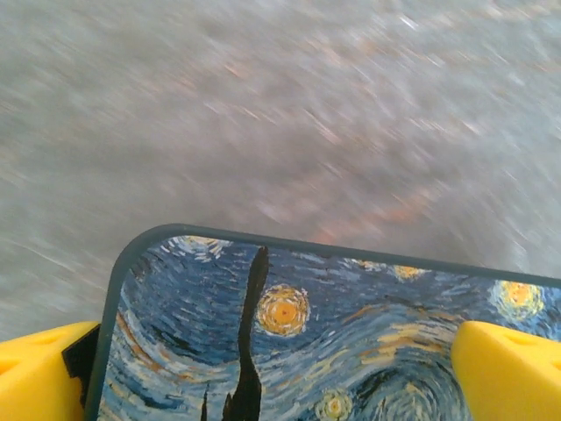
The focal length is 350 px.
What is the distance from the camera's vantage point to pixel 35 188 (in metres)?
0.139

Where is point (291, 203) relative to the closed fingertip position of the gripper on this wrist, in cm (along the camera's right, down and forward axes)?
(0.6, -3.8, 6.6)

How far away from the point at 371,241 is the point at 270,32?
0.112m

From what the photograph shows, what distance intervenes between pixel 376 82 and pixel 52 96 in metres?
0.148

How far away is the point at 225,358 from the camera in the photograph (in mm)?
82

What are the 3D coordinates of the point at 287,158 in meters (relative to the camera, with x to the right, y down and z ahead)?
(0.005, -0.025, 0.161)

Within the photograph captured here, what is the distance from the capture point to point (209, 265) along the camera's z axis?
0.085 m

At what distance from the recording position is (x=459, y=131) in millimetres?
181

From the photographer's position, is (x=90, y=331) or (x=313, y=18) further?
(x=313, y=18)

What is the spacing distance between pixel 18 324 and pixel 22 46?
4.45 inches

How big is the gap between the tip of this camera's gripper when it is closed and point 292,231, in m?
0.070

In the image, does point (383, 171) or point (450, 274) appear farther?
point (383, 171)

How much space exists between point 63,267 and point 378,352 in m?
0.124

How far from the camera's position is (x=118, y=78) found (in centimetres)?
14.9

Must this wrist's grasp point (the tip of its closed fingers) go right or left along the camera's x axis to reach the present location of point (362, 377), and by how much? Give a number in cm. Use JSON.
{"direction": "right", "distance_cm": 2.0}

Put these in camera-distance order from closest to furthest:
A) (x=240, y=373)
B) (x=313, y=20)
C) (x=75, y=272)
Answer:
(x=240, y=373) → (x=75, y=272) → (x=313, y=20)

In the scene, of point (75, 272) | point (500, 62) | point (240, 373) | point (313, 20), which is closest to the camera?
point (240, 373)

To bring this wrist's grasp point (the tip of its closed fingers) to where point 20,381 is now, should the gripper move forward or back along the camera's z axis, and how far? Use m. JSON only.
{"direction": "back", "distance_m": 0.030}

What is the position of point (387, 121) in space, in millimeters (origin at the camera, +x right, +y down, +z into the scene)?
(56, -45, 173)

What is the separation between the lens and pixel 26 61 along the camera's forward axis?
5.58 inches

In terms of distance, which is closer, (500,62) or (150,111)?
(150,111)

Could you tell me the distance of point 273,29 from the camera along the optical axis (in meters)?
0.164

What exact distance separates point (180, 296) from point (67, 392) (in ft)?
0.104

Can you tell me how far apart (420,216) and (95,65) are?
0.165m

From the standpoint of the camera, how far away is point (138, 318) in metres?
0.081

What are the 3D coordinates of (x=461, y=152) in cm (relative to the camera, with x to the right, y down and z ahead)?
(9.7, -3.1, 18.0)

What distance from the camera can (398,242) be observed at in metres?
0.169
